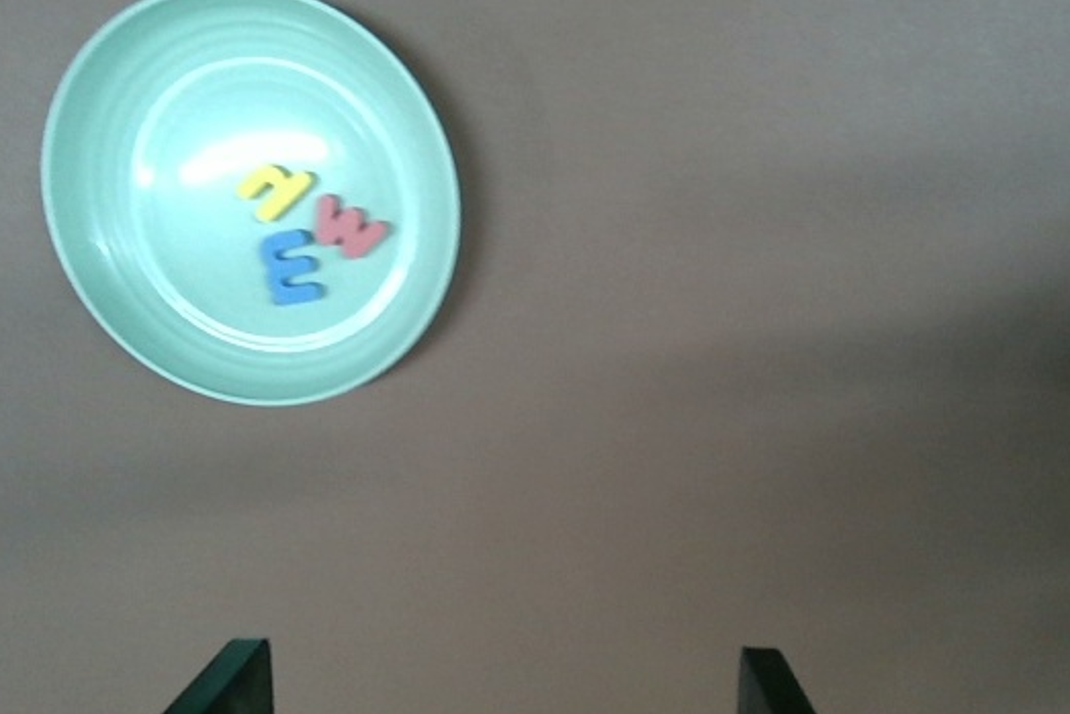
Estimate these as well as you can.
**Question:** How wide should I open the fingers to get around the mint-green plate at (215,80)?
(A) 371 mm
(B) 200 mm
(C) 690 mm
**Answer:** B

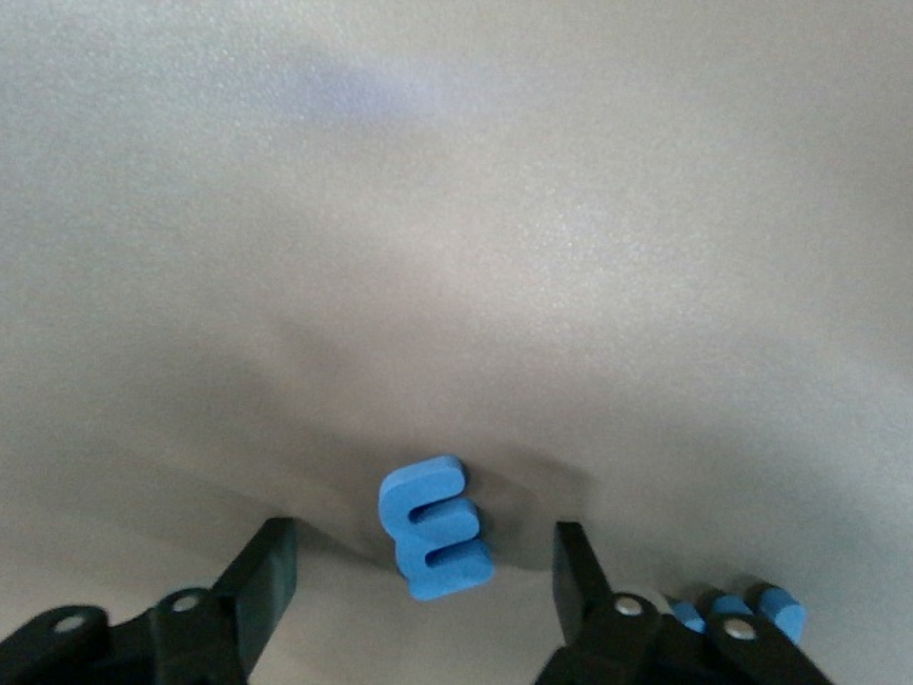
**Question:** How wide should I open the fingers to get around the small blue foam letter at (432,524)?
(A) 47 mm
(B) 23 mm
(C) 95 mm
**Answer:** B

